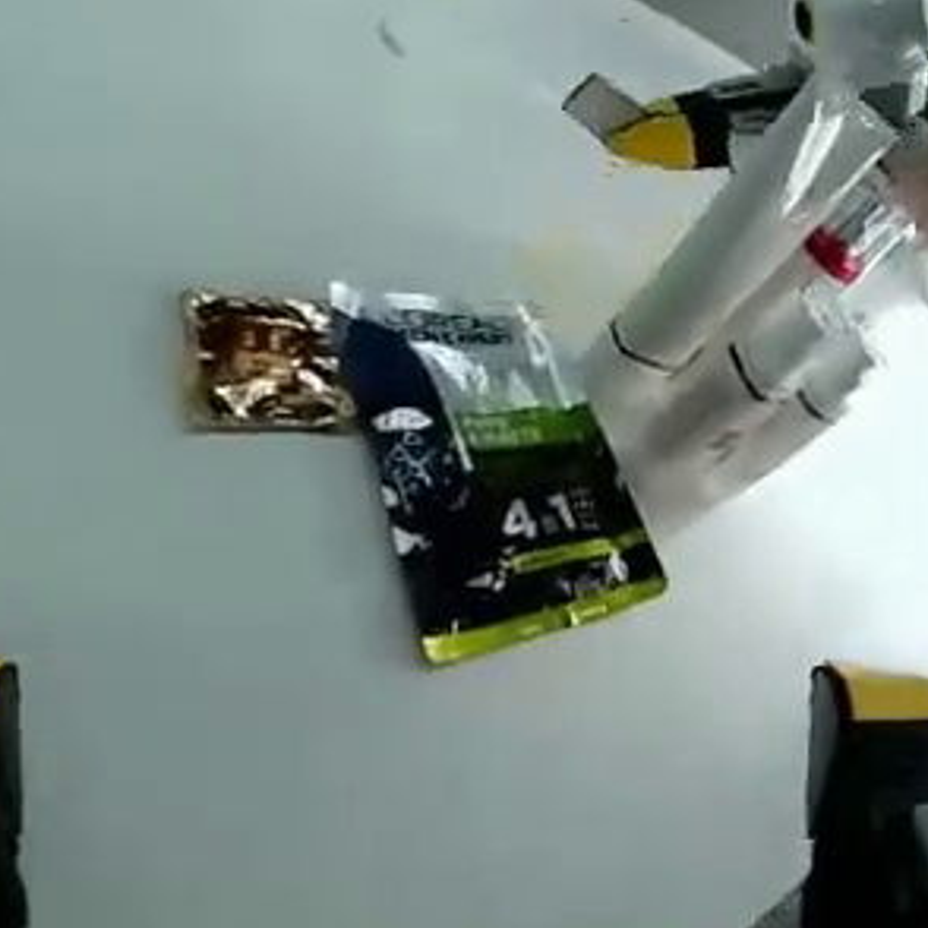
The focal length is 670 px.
**Question:** In the real world, how wide is the gold packet at x=260, y=351?
**Answer:** about 57 mm

**Question:** How far do you reckon the gold packet at x=260, y=351 is from the green packet at x=519, y=535?
**Answer:** about 121 mm

